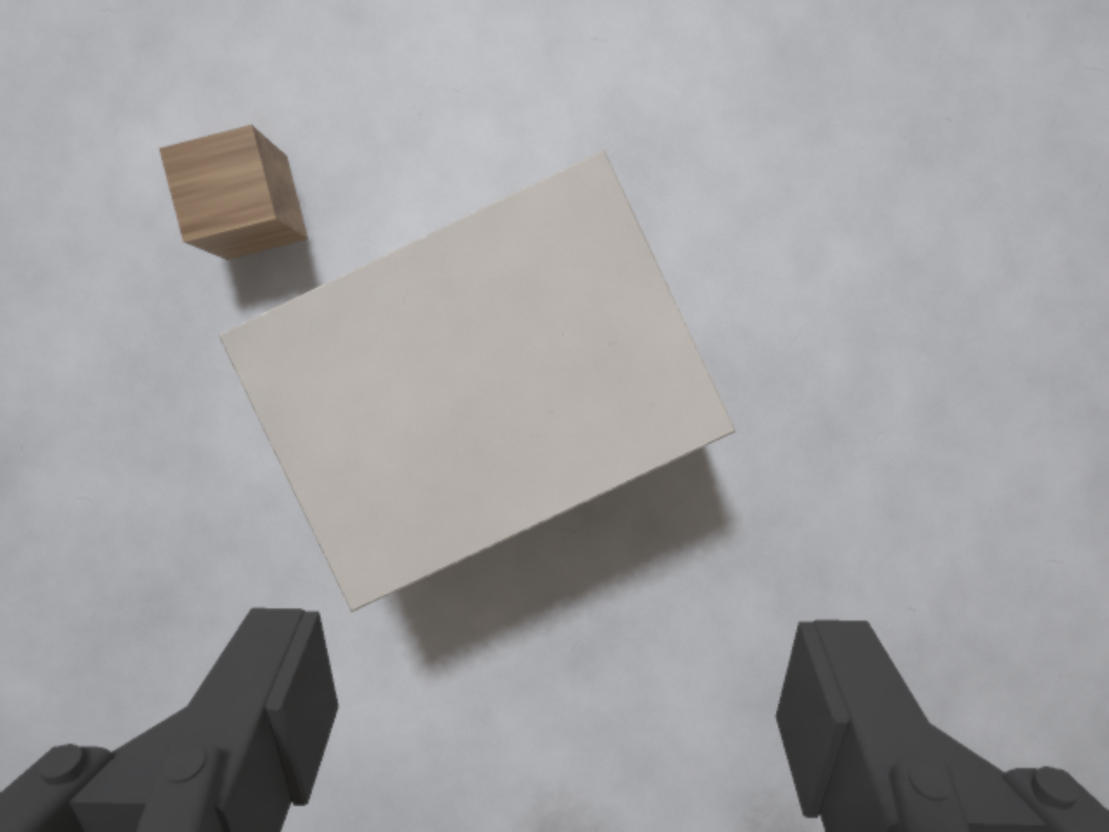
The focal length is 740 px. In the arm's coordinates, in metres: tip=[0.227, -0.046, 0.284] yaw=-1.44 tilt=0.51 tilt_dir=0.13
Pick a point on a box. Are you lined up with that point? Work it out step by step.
Box: pixel (477, 382)
Spot straight below the gripper: (559, 495)
Gap right in the picture ≈ -0.029 m
Gap up in the picture ≈ 0.048 m
Picture right, in the arm's axes = (cos(yaw), sin(yaw)) = (cos(-1.44), sin(-1.44)) = (0.130, -0.991)
Picture up, in the arm's axes = (-sin(yaw), cos(yaw)) = (0.991, 0.130)
Move = gap right · picture right + gap up · picture up = -0.029 · (0.130, -0.991) + 0.048 · (0.991, 0.130) = (0.044, 0.035) m
Target = tip + move = (0.227, -0.046) + (0.044, 0.035) = (0.271, -0.011) m
Distance to move = √(0.044² + 0.035²) = 0.056 m
Lined up (within 0.02 m)? 0.056 ≥ 0.02, so no
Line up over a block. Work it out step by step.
Block: pixel (233, 193)
Spot straight below the gripper: (559, 495)
Gap right in the picture ≈ -0.131 m
Gap up in the picture ≈ 0.121 m
Picture right, in the arm's axes = (cos(yaw), sin(yaw)) = (cos(-1.44), sin(-1.44)) = (0.130, -0.991)
Picture up, in the arm's axes = (-sin(yaw), cos(yaw)) = (0.991, 0.130)
Move = gap right · picture right + gap up · picture up = -0.131 · (0.130, -0.991) + 0.121 · (0.991, 0.130) = (0.103, 0.146) m
Target = tip + move = (0.227, -0.046) + (0.103, 0.146) = (0.330, 0.100) m
Distance to move = √(0.103² + 0.146²) = 0.179 m
Lined up to begin with (within 0.02 m)? 0.179 ≥ 0.02, so no
